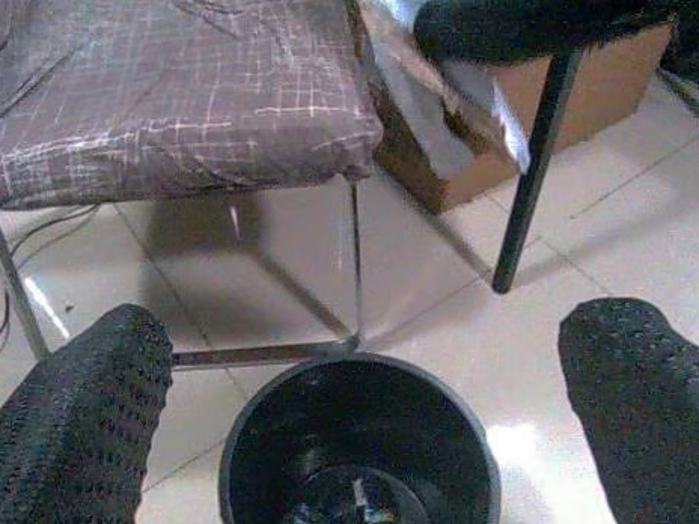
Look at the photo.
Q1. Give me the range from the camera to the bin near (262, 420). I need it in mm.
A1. 596 millimeters

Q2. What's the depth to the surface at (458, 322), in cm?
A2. 92.5 centimeters

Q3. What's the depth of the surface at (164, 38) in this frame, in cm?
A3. 67.7 centimeters

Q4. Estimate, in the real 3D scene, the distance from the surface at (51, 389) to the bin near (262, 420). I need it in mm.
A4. 546 millimeters

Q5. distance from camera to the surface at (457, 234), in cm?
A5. 102.3 centimeters

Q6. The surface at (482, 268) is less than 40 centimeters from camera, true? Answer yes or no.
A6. no

